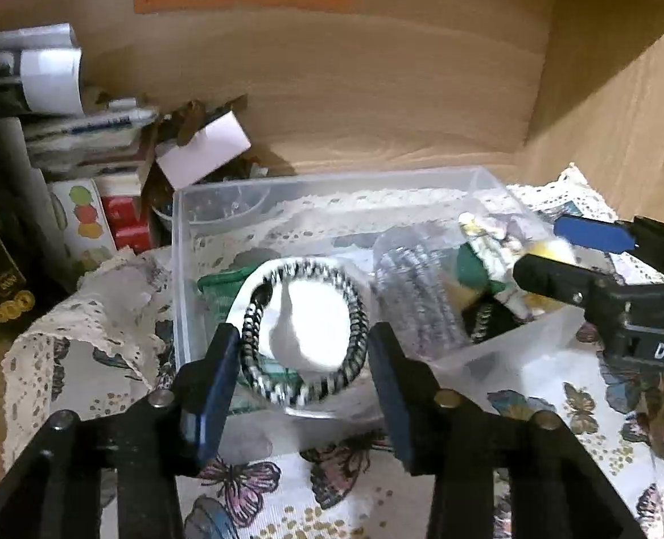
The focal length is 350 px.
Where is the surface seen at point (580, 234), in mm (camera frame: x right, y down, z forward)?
(164, -19, 187)

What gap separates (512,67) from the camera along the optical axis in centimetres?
37.2

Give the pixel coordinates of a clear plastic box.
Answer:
(187, 275)

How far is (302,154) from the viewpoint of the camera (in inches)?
14.22

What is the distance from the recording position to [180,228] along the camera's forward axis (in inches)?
6.98

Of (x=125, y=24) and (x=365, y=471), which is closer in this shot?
(x=365, y=471)

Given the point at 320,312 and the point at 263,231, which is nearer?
the point at 320,312

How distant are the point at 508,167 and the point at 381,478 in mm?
494

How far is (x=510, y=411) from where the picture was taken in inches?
7.65

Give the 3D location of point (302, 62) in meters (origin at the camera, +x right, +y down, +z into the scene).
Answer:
(-0.025, -0.199, 0.294)

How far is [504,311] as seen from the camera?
0.198 m

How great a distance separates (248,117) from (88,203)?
18.1 cm

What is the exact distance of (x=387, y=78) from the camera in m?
0.335

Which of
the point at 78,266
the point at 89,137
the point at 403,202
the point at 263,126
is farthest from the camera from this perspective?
the point at 263,126

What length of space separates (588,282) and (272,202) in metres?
0.208

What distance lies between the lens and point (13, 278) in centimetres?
13.8

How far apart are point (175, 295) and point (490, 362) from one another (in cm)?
15.9

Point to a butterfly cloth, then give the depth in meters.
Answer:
[284, 519], 0.137 meters

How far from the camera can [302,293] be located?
147mm
